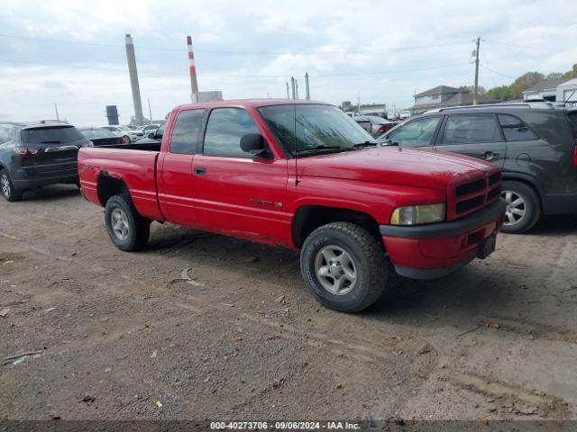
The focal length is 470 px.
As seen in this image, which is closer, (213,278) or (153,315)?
(153,315)

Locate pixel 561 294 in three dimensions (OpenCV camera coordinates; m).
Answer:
(2.48, 0.72, 4.26)

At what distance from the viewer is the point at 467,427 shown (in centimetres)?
261

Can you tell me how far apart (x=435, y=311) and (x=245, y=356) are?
1.73m

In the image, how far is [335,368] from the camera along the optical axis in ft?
10.7

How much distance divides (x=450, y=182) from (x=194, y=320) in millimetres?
2406

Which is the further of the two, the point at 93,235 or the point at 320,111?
the point at 93,235

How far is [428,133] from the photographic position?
7.06m

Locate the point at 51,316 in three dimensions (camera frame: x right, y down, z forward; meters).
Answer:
(-2.15, 0.91, 4.26)

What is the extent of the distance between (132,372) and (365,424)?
1.66m

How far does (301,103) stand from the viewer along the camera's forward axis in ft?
16.5

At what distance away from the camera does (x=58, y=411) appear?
2879mm

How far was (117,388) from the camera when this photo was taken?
3.11m

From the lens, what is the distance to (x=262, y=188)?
4.40 metres

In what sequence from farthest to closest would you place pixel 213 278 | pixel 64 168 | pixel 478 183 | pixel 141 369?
1. pixel 64 168
2. pixel 213 278
3. pixel 478 183
4. pixel 141 369

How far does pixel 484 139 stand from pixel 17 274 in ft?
20.3

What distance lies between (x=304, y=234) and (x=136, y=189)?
95.0 inches

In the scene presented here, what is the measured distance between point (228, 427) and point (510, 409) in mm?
1649

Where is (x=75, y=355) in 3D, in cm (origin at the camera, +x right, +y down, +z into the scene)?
(-162, 106, 356)

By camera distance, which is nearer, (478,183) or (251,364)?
(251,364)

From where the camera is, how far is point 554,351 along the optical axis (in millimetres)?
3334

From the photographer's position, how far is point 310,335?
3.74 meters

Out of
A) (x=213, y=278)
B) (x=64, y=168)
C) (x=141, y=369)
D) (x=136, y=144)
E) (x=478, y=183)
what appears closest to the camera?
(x=141, y=369)
